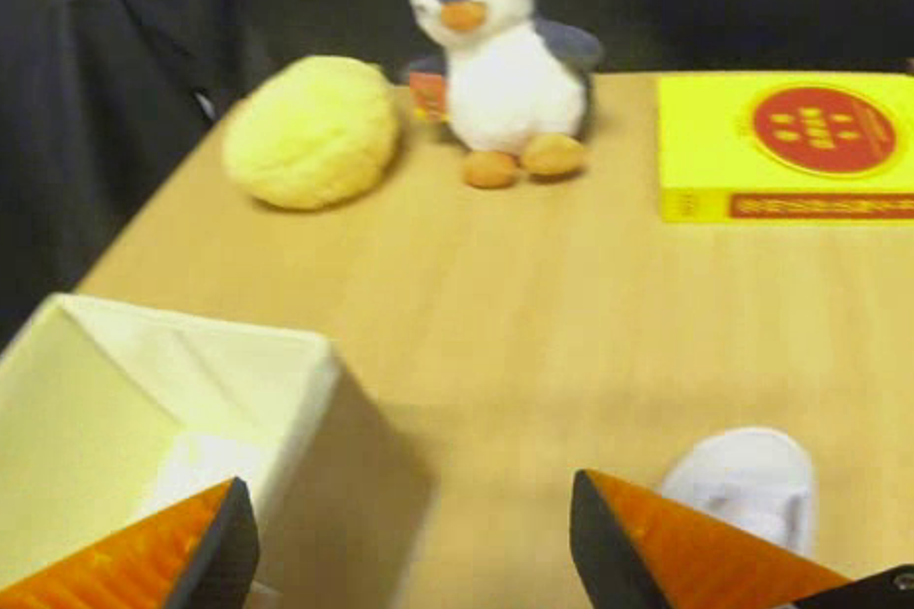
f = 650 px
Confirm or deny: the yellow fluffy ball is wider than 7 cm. Yes
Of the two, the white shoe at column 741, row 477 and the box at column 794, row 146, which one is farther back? The box
